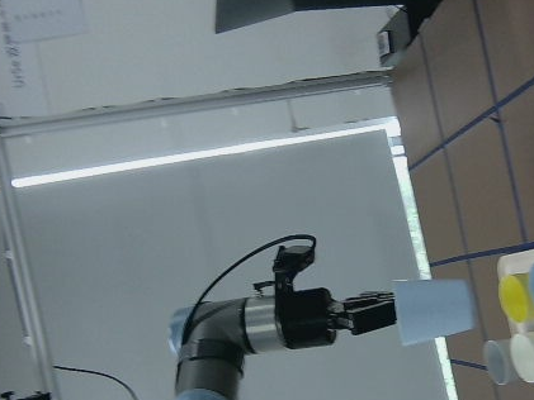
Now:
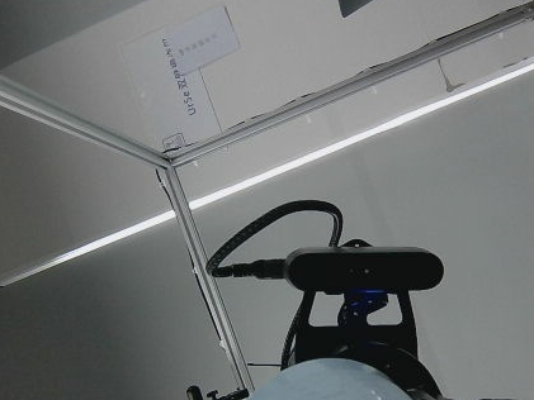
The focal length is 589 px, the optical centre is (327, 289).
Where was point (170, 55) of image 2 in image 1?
[3, 17]
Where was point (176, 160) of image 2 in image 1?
[7, 130]
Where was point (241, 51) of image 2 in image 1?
[89, 36]
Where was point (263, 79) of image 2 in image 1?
[108, 71]
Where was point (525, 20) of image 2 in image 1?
[381, 85]
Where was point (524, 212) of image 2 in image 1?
[345, 257]
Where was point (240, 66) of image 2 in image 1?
[84, 52]
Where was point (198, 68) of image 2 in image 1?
[35, 41]
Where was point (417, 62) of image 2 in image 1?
[281, 96]
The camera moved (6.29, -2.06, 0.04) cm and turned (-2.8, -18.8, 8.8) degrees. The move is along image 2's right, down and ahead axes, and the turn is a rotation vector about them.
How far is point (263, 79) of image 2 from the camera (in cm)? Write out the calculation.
Match in image 1: (108, 71)
Lens distortion: small
Corrected for the turn = (108, 71) rotated by (2.8, 18.8, -8.8) degrees = (277, 75)
Disparity in x = 277 − 263 = 14 px
Pixels from centre = 277 − 327 = -50 px
Depth = (focal length × move right − pixels from centre × move ahead) ÷ disparity = (589 × 6.29 − (-50) × 0.04) ÷ 14 = (3704.81 − (-2)) ÷ 14 = 3706.81 ÷ 14 = 264.8 cm
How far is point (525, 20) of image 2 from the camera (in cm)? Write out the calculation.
Match in image 1: (381, 85)
Lens distortion: small
Corrected for the turn = (381, 85) rotated by (2.8, 18.8, -8.8) degrees = (553, 12)
Disparity in x = 553 − 525 = 28 px
Pixels from centre = 553 − 327 = 226 px
Depth = (focal length × move right − pixels from centre × move ahead) ÷ disparity = (589 × 6.29 − 226 × 0.04) ÷ 28 = (3704.81 − 9.04) ÷ 28 = 3695.77 ÷ 28 = 132.0 cm
